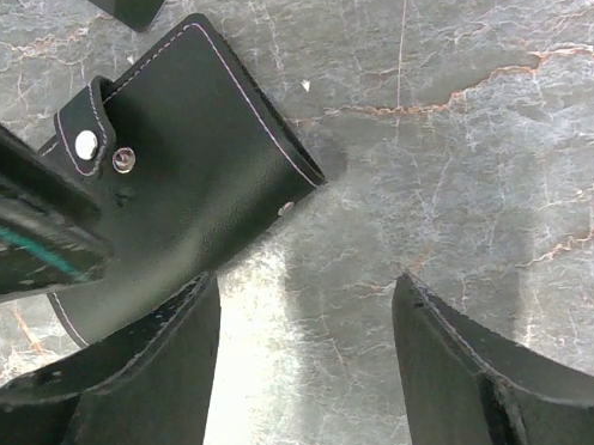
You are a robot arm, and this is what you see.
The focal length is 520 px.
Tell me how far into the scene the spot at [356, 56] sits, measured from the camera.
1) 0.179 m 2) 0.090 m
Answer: 1
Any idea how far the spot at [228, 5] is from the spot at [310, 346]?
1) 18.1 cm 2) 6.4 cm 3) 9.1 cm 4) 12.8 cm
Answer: 4
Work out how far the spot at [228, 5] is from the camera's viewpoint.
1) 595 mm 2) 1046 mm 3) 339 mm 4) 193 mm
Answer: 4
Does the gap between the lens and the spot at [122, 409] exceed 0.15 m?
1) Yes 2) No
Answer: 2
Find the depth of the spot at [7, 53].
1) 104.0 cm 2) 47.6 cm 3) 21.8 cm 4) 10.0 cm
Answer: 3
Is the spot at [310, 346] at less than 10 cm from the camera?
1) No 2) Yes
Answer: 1
